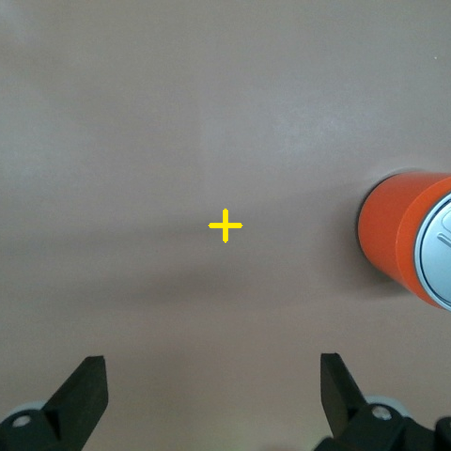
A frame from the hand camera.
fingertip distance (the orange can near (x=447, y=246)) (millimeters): 366
